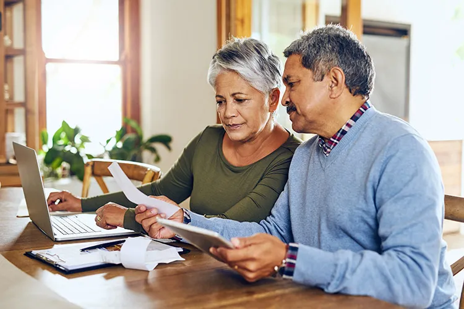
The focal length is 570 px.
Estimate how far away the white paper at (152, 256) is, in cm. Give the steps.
Edge pixels: (119, 251), (184, 259)
Actual size ≈ 16.0 cm
Size in pixels = √((184 - 119)² + (259 - 251)²) = 65 px
Depth = focal length × actual size / size in pixels = 570 × 16.0 / 65 = 140.3 cm
